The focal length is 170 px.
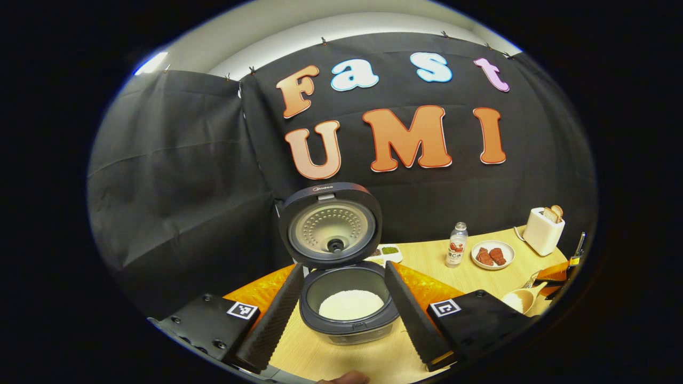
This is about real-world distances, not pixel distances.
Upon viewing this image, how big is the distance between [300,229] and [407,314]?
316 mm

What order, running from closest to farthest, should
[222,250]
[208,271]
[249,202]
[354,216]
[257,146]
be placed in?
[354,216] < [208,271] < [222,250] < [249,202] < [257,146]

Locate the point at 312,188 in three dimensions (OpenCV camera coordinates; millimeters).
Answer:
(-57, -11, 331)

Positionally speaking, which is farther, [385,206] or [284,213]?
[385,206]

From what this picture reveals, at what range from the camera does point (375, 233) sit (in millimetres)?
380

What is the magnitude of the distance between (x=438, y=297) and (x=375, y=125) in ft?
2.447

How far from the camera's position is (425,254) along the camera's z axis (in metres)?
0.604

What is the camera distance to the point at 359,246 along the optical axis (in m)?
0.400

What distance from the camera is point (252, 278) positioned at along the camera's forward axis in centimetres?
71.3

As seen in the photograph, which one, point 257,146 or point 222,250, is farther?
point 257,146

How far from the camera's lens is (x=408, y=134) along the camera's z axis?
65.0 cm

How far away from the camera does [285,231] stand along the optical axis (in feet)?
1.145

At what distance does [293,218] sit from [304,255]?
0.136 m

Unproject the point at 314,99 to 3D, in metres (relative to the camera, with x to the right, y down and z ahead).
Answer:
(-0.144, -0.555, 0.755)

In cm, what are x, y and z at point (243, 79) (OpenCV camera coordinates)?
(-75.7, -99.4, 85.3)

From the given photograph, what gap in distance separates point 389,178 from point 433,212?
0.892 feet

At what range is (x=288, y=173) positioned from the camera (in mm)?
948

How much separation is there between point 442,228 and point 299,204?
702 mm

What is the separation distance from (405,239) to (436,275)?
32.9cm

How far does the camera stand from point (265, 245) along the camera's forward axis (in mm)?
879

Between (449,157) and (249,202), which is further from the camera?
(249,202)

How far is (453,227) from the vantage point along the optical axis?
0.679 metres

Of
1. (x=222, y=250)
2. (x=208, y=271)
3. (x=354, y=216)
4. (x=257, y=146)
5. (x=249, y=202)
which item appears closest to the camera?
(x=354, y=216)
